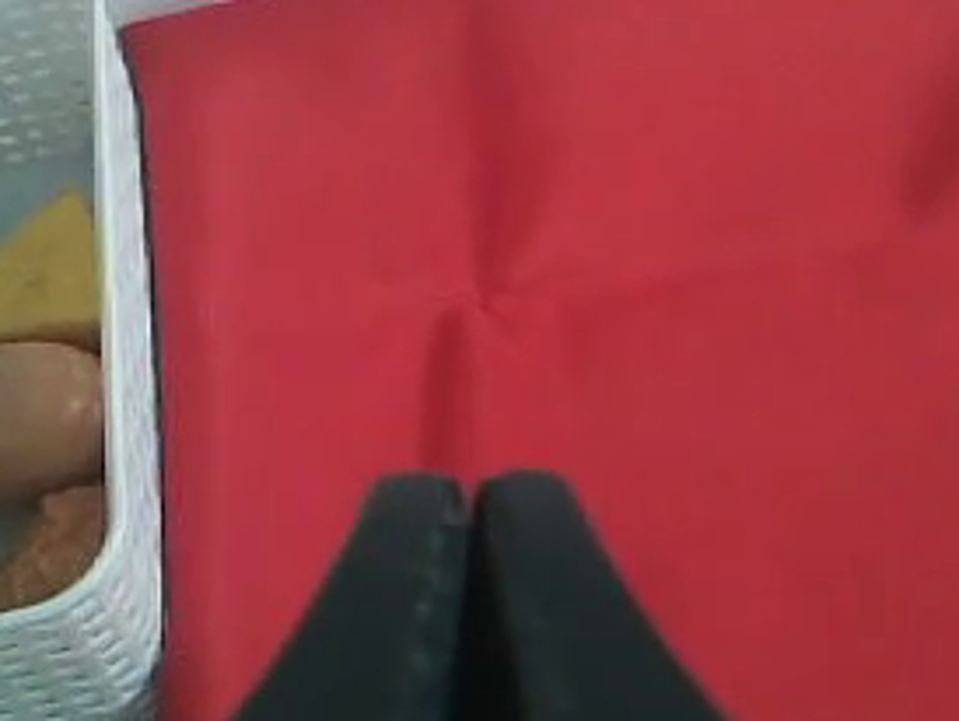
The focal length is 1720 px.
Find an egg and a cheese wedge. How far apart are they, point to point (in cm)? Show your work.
Egg: at (12, 425), depth ~ 43.4 cm
Cheese wedge: at (33, 292), depth ~ 46.0 cm
Gap in the image plane ~ 3.1 cm
Depth gap = 46.0 - 43.4 = 2.6 cm
Total distance = sqrt(gap in the image plane**2 + depth gap**2) = sqrt(3.1**2 + 2.6**2) = 4.0 cm
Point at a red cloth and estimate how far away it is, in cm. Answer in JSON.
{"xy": [820, 222], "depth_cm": 46.9}
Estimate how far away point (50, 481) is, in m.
0.43
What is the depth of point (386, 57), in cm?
50.8
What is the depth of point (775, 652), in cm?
39.2
